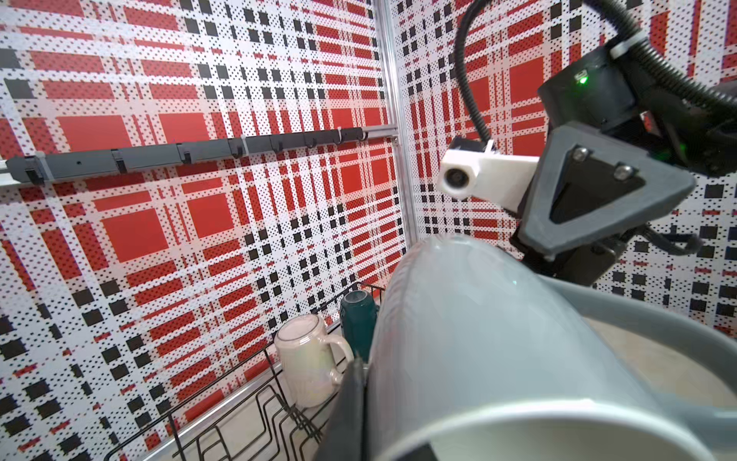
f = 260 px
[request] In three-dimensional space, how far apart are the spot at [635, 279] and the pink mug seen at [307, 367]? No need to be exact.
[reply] 67 centimeters
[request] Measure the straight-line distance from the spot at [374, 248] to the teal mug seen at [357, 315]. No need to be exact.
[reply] 35 centimeters
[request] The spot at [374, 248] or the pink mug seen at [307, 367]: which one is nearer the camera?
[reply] the pink mug seen at [307, 367]
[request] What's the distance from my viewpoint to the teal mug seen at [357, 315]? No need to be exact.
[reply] 49 centimeters
